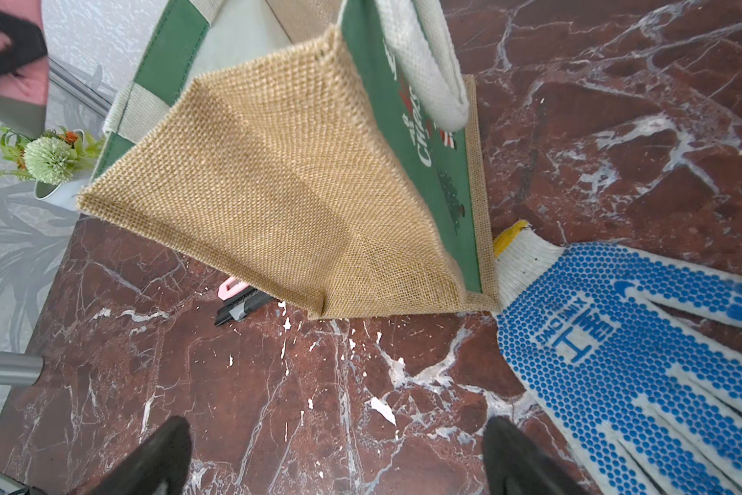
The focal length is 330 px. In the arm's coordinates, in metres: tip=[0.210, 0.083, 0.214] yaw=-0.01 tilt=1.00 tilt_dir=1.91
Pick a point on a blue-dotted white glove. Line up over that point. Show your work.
Blue-dotted white glove: pixel (639, 388)
Spot straight below the gripper: (458, 421)
Error right in the picture ≈ 0.118 m
Error up in the picture ≈ 0.020 m
Picture right, in the arm's axes = (cos(yaw), sin(yaw)) = (cos(-0.01), sin(-0.01)) = (1.000, -0.010)
Picture up, in the arm's axes = (-sin(yaw), cos(yaw)) = (0.010, 1.000)
Move = error right * picture right + error up * picture up = 0.118 * (1.000, -0.010) + 0.020 * (0.010, 1.000) = (0.118, 0.019) m
Goal = tip + move = (0.210, 0.083) + (0.118, 0.019) = (0.328, 0.102) m
Length of the move = sqrt(0.118^2 + 0.019^2) = 0.120 m
Lined up already (within 0.02 m)? 0.120 >= 0.02, so no
